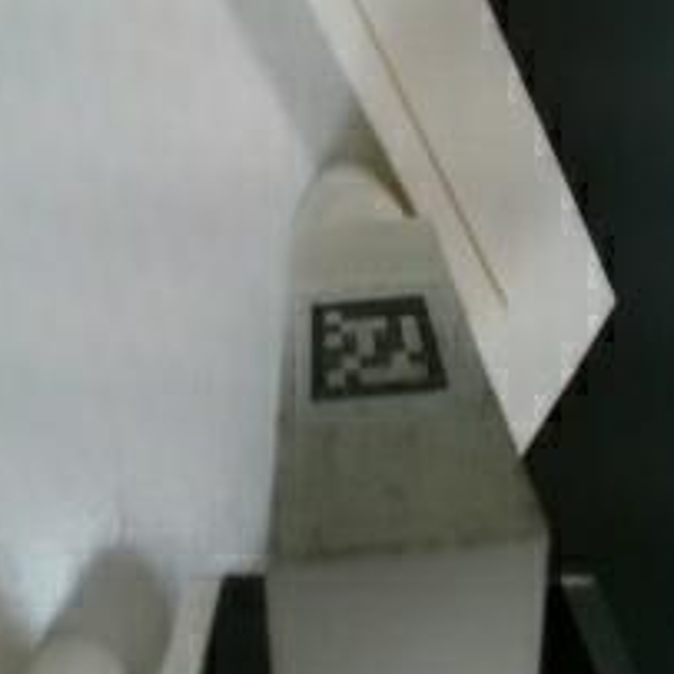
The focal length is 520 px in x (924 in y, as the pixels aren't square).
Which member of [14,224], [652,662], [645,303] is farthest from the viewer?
[652,662]

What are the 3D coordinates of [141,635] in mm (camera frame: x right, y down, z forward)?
(-60, 52, 164)

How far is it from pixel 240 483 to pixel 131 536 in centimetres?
3.3

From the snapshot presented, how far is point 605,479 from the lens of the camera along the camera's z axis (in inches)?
6.70

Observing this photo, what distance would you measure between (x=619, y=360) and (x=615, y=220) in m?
0.026

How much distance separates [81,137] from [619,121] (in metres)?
0.147

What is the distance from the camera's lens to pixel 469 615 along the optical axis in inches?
2.40

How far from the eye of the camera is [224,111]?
13.9 cm

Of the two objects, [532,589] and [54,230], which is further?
[54,230]

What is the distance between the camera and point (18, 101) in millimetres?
134

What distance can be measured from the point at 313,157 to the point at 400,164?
0.032 meters

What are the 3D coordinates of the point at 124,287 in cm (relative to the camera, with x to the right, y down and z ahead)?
(-5.8, -0.8, 14.5)

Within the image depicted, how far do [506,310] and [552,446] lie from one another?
5.4 cm

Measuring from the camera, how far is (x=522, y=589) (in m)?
0.061

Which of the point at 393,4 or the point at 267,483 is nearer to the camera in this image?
the point at 393,4

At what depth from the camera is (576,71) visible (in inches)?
5.74

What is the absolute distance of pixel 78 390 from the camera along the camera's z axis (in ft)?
0.488

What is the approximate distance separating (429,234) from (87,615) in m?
0.121

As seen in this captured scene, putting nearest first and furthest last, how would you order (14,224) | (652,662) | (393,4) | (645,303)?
1. (393,4)
2. (14,224)
3. (645,303)
4. (652,662)

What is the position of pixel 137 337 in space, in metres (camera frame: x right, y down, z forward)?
(-0.055, 0.000, 0.148)

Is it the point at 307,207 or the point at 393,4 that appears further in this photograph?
the point at 307,207

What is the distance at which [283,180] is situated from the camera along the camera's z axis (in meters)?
0.143

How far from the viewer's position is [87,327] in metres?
0.146
